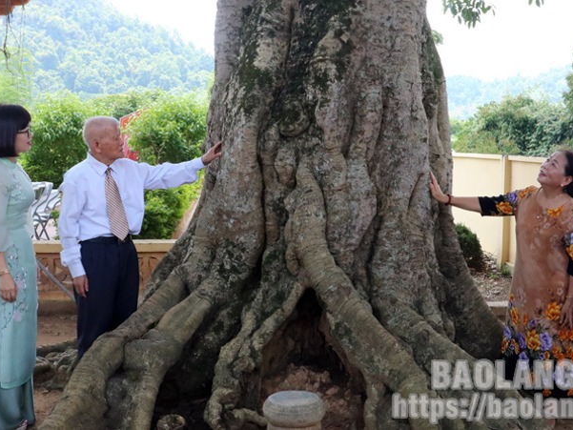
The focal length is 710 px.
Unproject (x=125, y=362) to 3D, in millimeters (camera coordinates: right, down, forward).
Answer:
(-887, 814, 3935)

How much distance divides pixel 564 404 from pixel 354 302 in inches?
59.8

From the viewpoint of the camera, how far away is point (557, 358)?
4174mm

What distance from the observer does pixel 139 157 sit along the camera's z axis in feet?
42.3

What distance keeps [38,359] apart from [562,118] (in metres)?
17.2

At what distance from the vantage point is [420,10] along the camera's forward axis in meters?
4.71

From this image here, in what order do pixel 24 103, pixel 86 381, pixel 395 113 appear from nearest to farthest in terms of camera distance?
pixel 86 381, pixel 395 113, pixel 24 103

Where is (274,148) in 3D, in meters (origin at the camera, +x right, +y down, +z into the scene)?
(-0.08, -0.41, 4.36)

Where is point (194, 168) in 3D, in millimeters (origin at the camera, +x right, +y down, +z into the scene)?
(-566, -289, 4409)

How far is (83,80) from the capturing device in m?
65.9

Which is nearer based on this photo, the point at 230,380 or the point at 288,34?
the point at 230,380

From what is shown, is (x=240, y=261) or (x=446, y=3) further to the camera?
(x=446, y=3)

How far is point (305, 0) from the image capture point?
460 cm

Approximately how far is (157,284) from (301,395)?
172 centimetres

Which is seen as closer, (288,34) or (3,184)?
(3,184)

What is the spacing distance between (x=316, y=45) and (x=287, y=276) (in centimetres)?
147

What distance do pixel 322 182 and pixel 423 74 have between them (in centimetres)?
120

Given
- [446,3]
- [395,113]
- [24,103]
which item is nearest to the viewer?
[395,113]

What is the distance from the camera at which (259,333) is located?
13.3ft

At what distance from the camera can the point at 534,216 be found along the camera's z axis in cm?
415

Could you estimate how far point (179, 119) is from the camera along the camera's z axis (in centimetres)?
1298

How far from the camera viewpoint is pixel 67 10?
78497 mm

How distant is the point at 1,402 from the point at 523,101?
1998 cm
